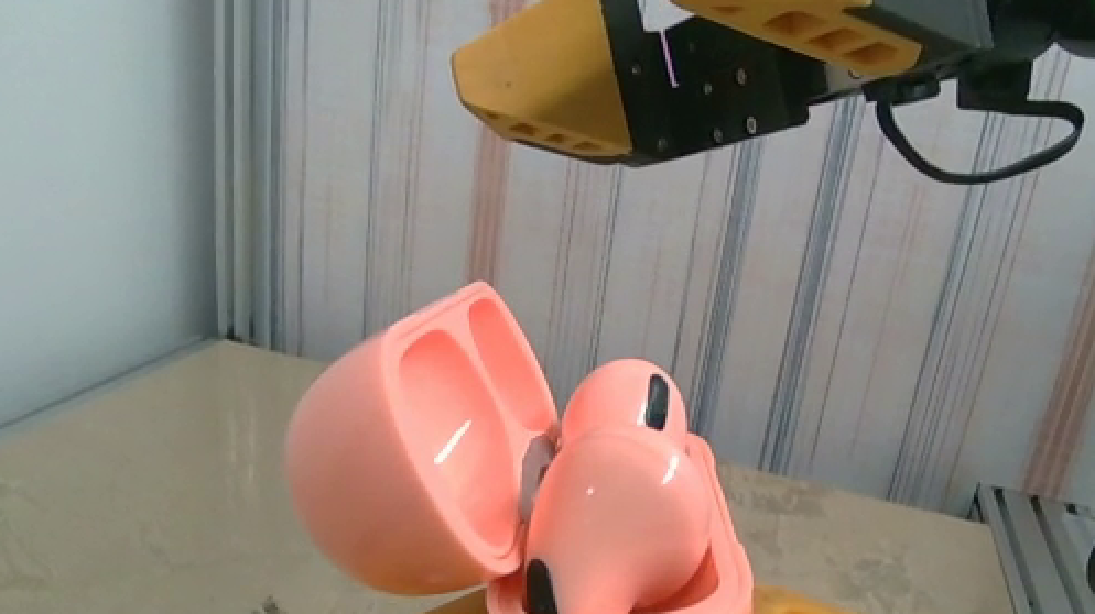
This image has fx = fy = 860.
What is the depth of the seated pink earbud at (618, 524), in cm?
6.7
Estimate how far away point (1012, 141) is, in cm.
65.6
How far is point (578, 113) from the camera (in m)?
0.27
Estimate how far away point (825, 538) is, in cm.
62.9
